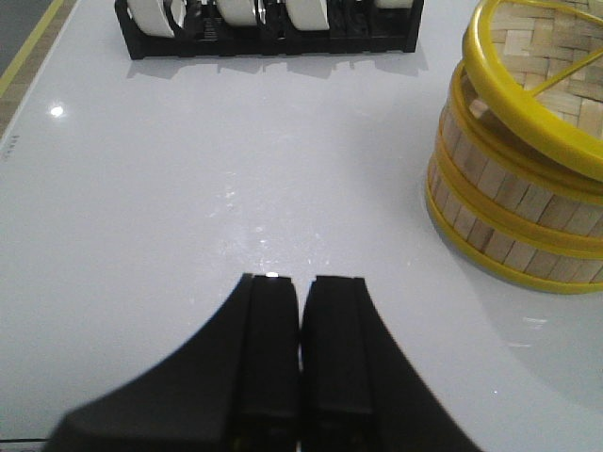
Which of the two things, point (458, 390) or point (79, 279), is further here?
point (79, 279)

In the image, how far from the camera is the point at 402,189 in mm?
486

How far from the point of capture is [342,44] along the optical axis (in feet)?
2.099

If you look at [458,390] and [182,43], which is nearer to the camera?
[458,390]

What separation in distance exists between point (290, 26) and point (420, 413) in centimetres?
63.2

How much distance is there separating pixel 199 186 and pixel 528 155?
312 millimetres

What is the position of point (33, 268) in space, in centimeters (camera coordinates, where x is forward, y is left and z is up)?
(43.2, 24.9, -5.9)

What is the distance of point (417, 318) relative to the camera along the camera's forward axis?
39.2cm

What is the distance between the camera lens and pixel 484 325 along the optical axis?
38.8cm

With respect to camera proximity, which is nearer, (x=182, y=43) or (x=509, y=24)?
(x=509, y=24)

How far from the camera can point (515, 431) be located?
0.335m

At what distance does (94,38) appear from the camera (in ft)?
2.259

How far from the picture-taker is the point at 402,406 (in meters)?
0.074

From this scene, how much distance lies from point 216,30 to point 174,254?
1.186 feet

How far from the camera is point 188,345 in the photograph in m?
0.084

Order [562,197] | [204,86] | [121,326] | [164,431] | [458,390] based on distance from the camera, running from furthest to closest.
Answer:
[204,86] → [121,326] → [458,390] → [562,197] → [164,431]

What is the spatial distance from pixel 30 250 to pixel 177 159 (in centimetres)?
16.9

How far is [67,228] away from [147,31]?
31.1 cm

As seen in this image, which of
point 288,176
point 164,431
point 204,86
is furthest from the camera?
point 204,86

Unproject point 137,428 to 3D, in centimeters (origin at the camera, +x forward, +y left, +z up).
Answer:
(6.3, 2.2, -3.0)

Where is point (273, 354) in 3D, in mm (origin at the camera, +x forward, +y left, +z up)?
(86, 5, -28)

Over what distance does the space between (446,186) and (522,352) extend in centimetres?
15.0

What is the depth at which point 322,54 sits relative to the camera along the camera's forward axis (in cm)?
65.1
